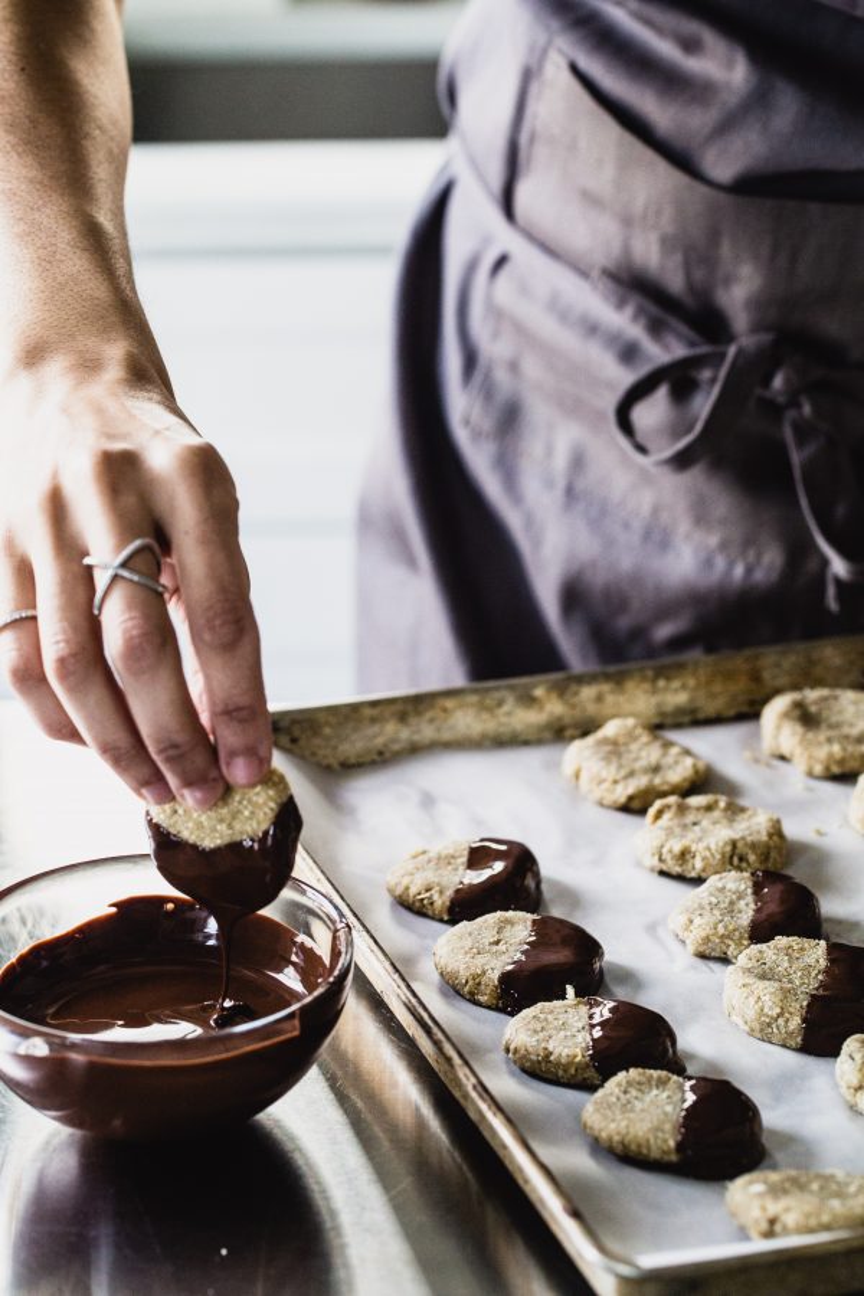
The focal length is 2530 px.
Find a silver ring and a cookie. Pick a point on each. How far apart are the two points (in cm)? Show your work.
Silver ring: pixel (126, 570), depth ~ 65.5 cm
Cookie: pixel (589, 1041), depth ~ 71.4 cm
Difference in the image plane ~ 18.0 cm
Depth difference = 71.4 - 65.5 = 5.9 cm
Straight-line distance = sqrt(difference in the image plane**2 + depth difference**2) = sqrt(18.0**2 + 5.9**2) = 18.9 cm
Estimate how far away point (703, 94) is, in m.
0.951
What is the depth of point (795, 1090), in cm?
72.5
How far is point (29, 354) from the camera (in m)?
0.722
